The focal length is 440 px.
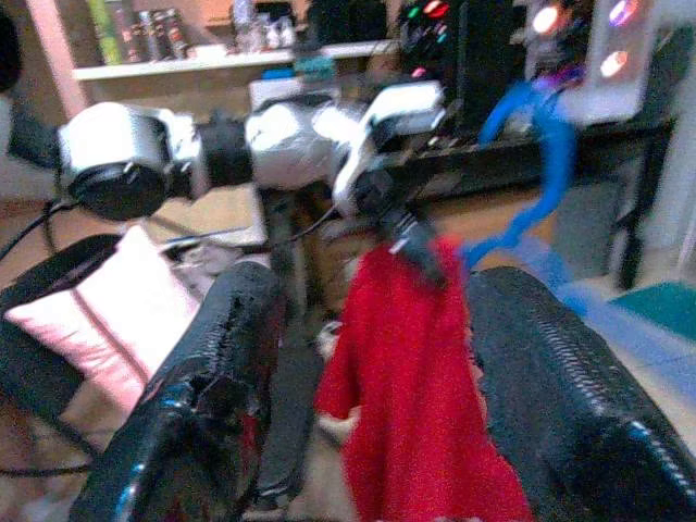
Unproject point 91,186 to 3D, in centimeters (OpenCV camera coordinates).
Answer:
(-18.8, -5.0, 32.5)

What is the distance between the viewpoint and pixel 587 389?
0.06 m

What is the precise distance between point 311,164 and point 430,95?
0.11 meters

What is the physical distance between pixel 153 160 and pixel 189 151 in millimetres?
33

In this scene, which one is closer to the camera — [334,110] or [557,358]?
[557,358]

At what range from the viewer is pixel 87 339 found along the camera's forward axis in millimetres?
707

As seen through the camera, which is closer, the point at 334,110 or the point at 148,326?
the point at 334,110

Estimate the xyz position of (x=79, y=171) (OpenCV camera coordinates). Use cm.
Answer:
(-19.5, -6.1, 32.3)

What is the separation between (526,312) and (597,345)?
12 millimetres

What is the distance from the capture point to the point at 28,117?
0.32 meters

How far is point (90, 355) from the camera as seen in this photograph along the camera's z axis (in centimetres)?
70.9

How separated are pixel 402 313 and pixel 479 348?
0.806 ft

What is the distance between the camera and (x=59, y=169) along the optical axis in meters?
0.33

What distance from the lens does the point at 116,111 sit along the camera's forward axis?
340 millimetres

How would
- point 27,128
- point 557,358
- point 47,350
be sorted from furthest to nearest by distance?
1. point 47,350
2. point 27,128
3. point 557,358

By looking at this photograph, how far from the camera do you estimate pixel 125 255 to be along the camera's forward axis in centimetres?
81.8

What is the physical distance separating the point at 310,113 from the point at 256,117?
0.155ft

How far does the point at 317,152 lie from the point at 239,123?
7.3 cm

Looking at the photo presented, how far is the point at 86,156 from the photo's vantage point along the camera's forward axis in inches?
12.75

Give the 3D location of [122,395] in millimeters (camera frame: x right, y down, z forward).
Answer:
(-372, 236, 730)

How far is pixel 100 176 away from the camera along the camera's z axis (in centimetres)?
32.2

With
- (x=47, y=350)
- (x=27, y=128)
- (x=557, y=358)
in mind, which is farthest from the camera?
(x=47, y=350)
